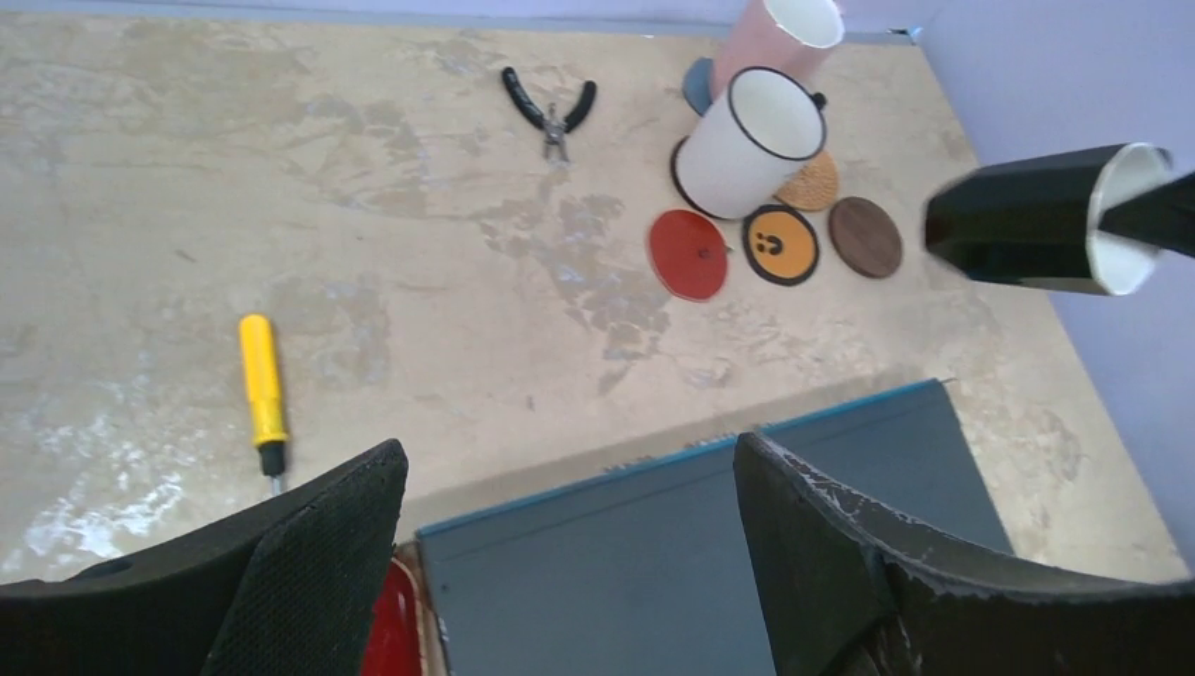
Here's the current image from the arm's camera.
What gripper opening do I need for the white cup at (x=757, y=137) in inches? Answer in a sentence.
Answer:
Side to side, the width of the white cup at (x=757, y=137) is about 3.2 inches.
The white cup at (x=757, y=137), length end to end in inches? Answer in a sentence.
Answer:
The estimated length of the white cup at (x=757, y=137) is 5.0 inches.
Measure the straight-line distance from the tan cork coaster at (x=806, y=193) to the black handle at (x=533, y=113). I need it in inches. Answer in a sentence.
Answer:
The tan cork coaster at (x=806, y=193) and the black handle at (x=533, y=113) sit about 10.9 inches from each other.
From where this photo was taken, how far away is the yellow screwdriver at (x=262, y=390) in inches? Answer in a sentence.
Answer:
Relative to the camera, the yellow screwdriver at (x=262, y=390) sits at a depth of 14.0 inches.
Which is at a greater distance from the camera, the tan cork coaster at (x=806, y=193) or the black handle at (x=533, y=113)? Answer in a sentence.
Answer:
Ranking the tan cork coaster at (x=806, y=193) and the black handle at (x=533, y=113) by depth, the farther comes out as the tan cork coaster.
